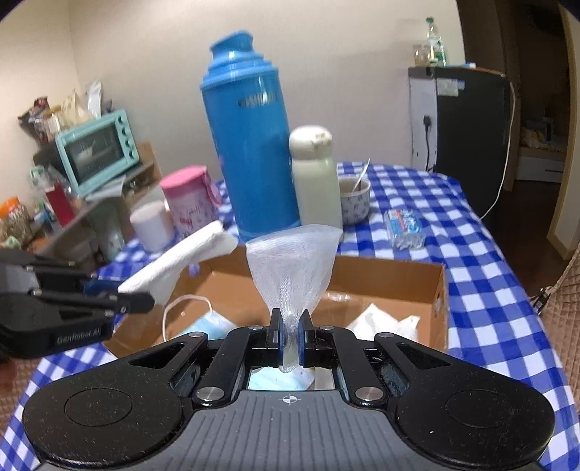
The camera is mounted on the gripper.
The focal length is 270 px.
* **depth to the spot at x=261, y=433:** 5 cm
* **camera range to the spot at x=141, y=182:** 119 cm
* **depth of the spot at x=252, y=130:** 36 cm
* **spatial distance the spot at x=252, y=130 to the spot at x=141, y=182:** 109 cm
* **the spot at x=81, y=323 z distance from camera:** 12 cm
